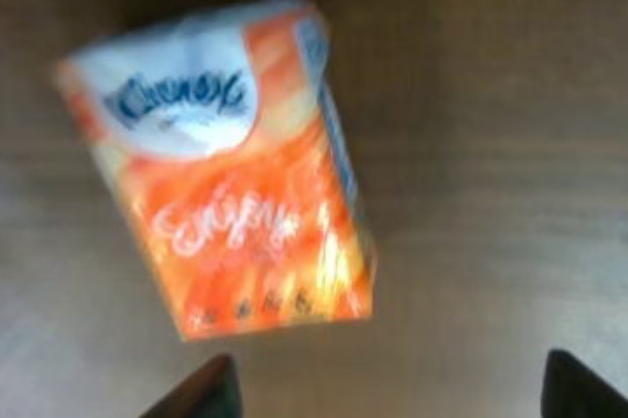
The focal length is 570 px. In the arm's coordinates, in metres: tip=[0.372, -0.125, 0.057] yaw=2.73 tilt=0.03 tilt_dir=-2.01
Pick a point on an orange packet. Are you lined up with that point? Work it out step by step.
Orange packet: at (196, 95)
Spot straight below the gripper: (392, 204)
Error right in the picture ≈ -0.039 m
Error up in the picture ≈ 0.040 m
Picture right, in the arm's axes = (cos(yaw), sin(yaw)) = (cos(2.73), sin(2.73)) = (-0.916, 0.400)
Picture up, in the arm's axes = (-sin(yaw), cos(yaw)) = (-0.400, -0.916)
Move = error right × picture right + error up × picture up = -0.039 × (-0.916, 0.400) + 0.040 × (-0.400, -0.916) = (0.020, -0.052) m
Target = tip + move = (0.372, -0.125) + (0.020, -0.052) = (0.392, -0.177) m
Distance to move = √(0.020² + (-0.052)²) = 0.056 m
Lined up (within 0.02 m)? 0.056 ≥ 0.02, so no
